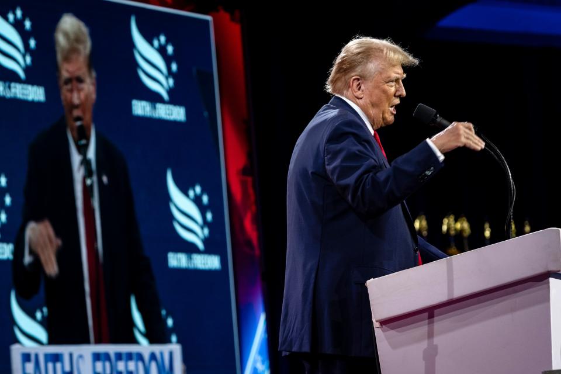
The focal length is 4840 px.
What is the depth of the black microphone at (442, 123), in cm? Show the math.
Edge pixels: (415, 107), (512, 234)
Actual size across the line of sight ≈ 43.7 cm
Apparent size = √((512 − 415)² + (234 − 107)²) = 160 px
Distance = focal length × actual size ÷ apparent size = 4840 × 43.7 ÷ 160 = 1321.9 cm
